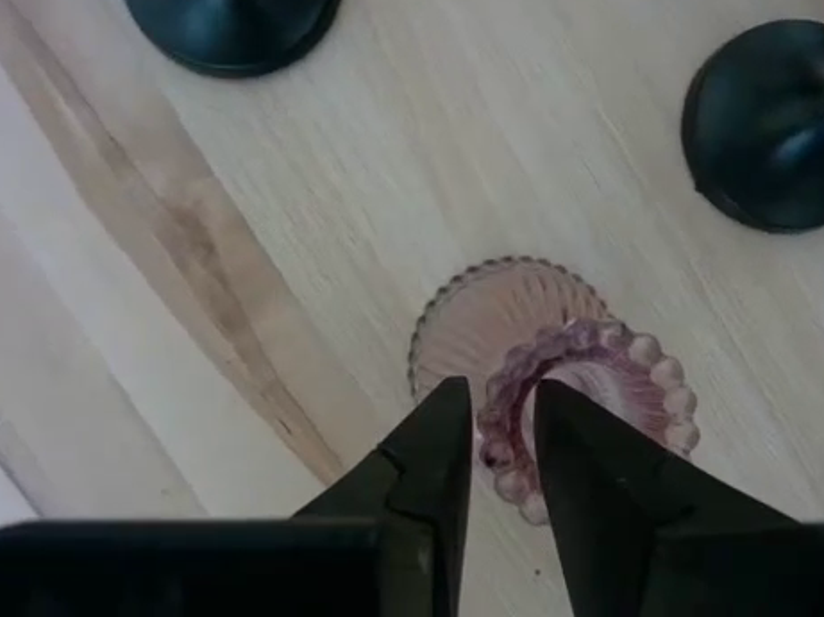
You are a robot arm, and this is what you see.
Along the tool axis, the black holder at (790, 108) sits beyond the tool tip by 12 centimetres.
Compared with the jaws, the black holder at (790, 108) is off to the right.
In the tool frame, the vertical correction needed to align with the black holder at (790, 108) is 5 centimetres up.
